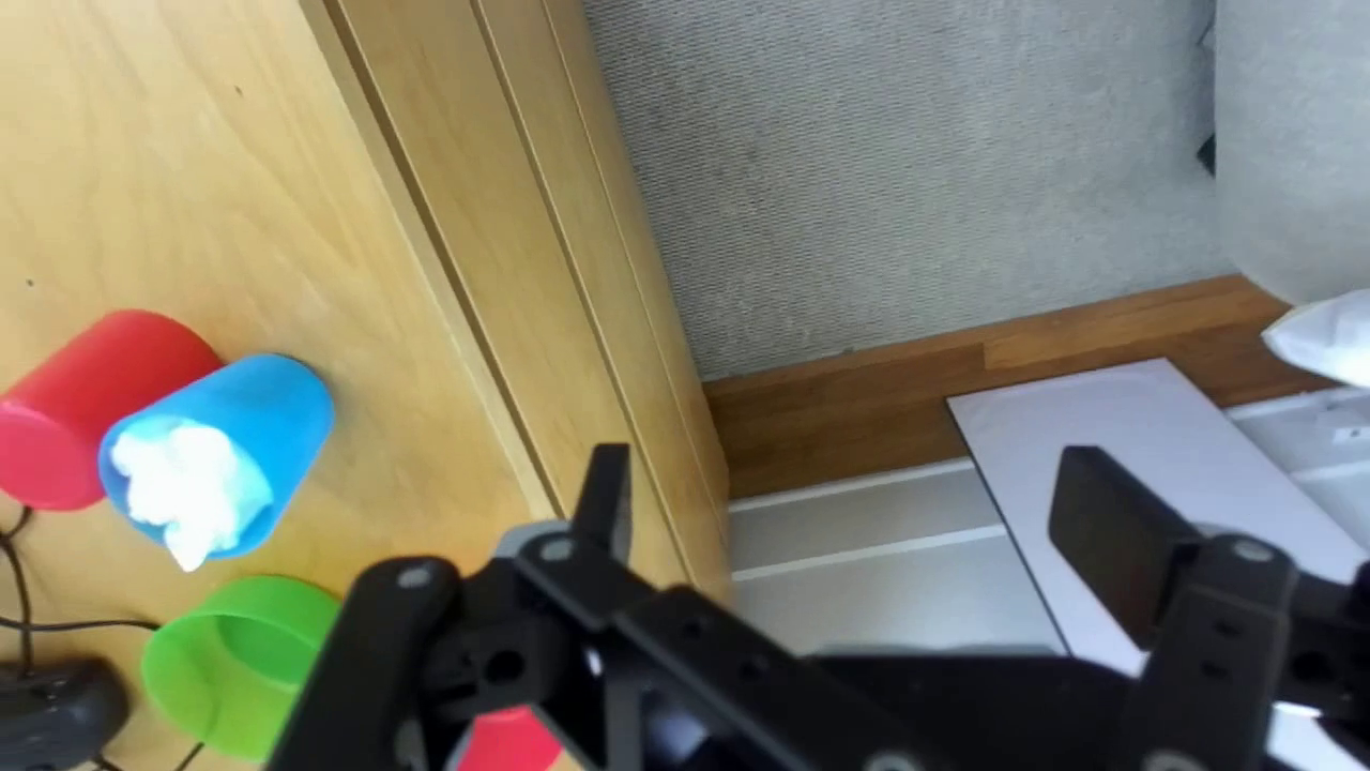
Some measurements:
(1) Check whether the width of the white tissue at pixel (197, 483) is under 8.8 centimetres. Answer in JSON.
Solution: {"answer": true}
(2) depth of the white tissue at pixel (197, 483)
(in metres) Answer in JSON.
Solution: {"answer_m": 0.337}
